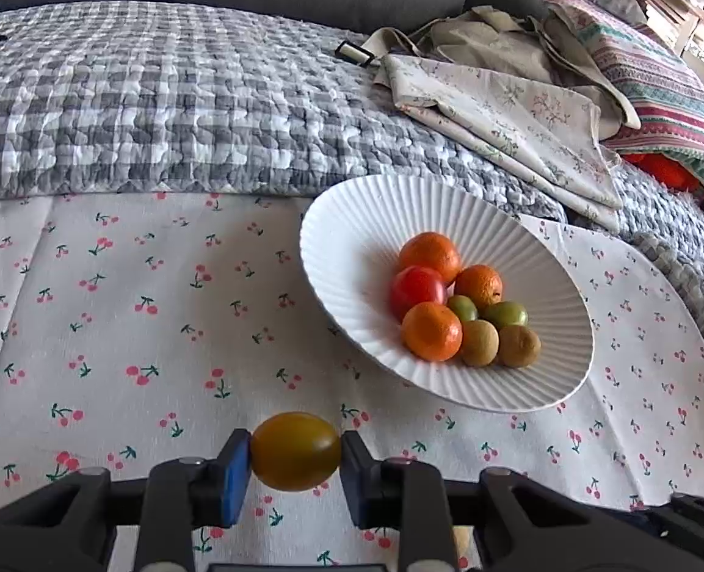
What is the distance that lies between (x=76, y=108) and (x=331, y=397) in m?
0.297

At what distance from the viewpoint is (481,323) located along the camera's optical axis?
0.263 metres

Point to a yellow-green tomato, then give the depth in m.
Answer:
(294, 451), 0.132 m

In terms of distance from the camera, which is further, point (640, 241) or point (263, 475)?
point (640, 241)

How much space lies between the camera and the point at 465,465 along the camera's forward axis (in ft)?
0.788

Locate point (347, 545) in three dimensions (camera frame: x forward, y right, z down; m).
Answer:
(0.188, 0.000, 0.121)

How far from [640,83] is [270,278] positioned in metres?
0.671

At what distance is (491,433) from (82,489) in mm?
238

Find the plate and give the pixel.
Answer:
(364, 228)

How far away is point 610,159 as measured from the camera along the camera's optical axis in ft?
1.838

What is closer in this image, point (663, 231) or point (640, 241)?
point (640, 241)

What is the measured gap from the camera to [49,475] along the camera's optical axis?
0.542ft

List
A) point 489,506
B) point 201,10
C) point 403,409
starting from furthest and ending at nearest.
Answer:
1. point 201,10
2. point 403,409
3. point 489,506

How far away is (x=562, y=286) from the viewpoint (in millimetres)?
330

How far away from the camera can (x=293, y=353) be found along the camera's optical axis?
0.257m

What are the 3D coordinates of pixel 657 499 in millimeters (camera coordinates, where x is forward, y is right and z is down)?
(253, 234, 147)

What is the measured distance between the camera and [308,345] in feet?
0.869

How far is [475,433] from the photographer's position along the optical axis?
257 mm

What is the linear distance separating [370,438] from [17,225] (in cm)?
28.7

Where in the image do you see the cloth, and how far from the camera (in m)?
[57, 351], 0.213 m
